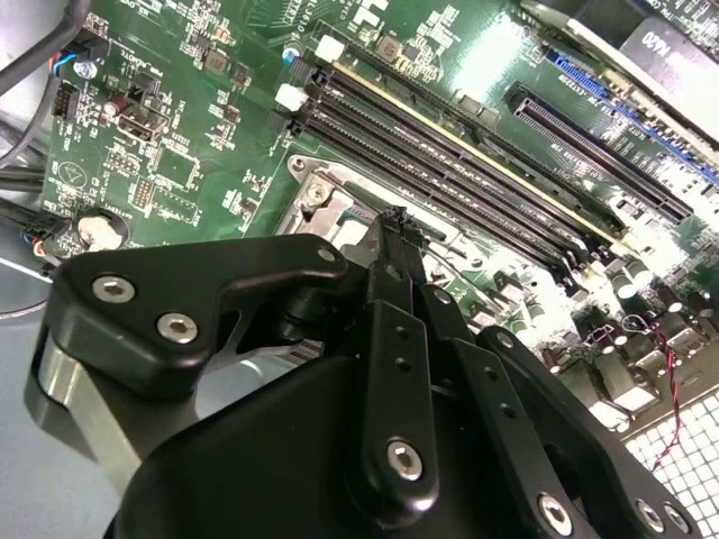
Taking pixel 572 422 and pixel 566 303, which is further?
pixel 566 303

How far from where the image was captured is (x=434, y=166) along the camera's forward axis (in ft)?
0.589

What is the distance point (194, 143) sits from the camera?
18.4 centimetres

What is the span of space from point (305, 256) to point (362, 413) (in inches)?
1.85

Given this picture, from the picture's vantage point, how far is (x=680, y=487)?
19.7cm

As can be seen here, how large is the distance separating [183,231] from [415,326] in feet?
0.496

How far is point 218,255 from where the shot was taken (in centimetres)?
9.2

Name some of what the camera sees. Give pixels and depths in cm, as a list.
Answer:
- socket (320,190): 18.6 cm

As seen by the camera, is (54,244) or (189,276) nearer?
(189,276)

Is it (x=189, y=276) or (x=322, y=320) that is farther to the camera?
(x=322, y=320)

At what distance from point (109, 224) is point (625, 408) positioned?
0.881 feet

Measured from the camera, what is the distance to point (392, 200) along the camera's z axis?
19.2 centimetres

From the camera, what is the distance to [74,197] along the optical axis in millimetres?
203

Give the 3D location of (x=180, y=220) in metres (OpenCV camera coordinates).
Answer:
(-0.083, -0.022, 0.207)

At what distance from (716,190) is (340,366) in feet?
0.615

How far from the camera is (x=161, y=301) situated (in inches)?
2.90

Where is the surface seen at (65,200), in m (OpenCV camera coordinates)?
(-0.136, -0.031, 0.204)

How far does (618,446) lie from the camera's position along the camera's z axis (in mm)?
92
